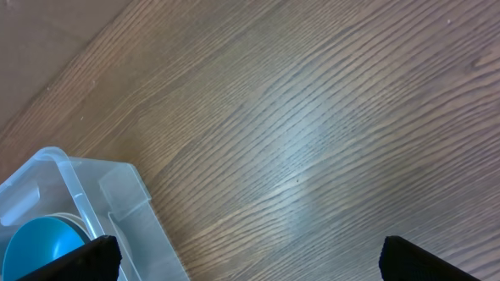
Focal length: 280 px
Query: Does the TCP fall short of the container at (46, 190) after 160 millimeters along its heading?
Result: Yep.
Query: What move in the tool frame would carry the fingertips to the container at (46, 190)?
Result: Left 27 centimeters, down 13 centimeters, forward 24 centimeters.
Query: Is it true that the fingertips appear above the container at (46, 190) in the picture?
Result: Nope.
